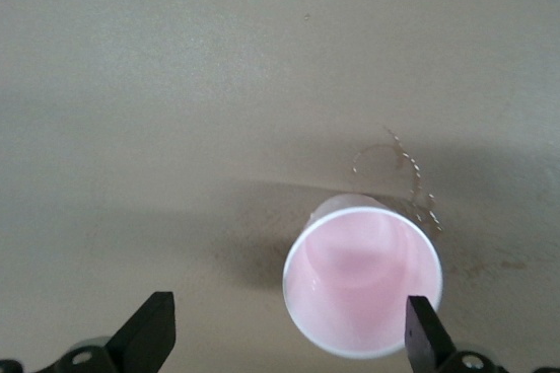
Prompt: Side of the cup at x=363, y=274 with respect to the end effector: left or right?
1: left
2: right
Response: 2

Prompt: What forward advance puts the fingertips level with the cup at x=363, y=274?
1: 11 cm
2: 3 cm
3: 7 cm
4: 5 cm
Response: 1

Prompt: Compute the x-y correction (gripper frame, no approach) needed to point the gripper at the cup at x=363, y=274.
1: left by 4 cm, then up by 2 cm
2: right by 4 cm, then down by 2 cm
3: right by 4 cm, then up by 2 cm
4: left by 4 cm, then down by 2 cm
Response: 2

